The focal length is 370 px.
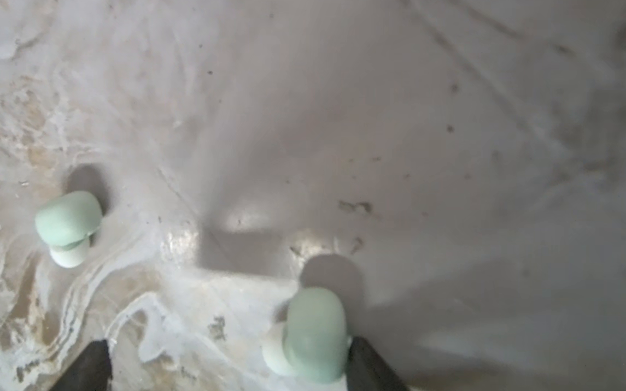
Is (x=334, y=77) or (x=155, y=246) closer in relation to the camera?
(x=334, y=77)

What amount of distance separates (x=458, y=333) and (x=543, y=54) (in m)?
0.059

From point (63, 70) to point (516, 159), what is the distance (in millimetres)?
115

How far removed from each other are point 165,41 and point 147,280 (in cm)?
7.2

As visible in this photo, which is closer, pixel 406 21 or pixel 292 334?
pixel 406 21

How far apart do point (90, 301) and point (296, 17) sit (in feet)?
0.384

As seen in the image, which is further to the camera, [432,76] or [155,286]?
[155,286]

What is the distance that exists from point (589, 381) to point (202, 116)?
0.328 feet

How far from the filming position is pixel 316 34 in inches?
3.07

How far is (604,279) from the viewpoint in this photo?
0.286ft

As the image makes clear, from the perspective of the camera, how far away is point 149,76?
0.289 feet

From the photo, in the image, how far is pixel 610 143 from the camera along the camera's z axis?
0.078 meters

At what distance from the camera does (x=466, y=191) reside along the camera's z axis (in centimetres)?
8.5

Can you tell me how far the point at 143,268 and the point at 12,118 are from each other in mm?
65

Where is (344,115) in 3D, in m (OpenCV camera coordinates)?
(0.006, -0.017, 0.084)

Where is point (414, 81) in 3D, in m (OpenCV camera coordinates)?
(0.020, -0.022, 0.079)

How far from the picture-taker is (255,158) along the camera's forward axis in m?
0.091

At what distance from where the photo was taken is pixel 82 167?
0.104m

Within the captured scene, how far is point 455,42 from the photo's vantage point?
0.245 ft

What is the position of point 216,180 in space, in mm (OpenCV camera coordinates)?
(-26, -4, 96)

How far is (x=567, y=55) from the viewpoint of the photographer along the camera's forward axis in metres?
0.073
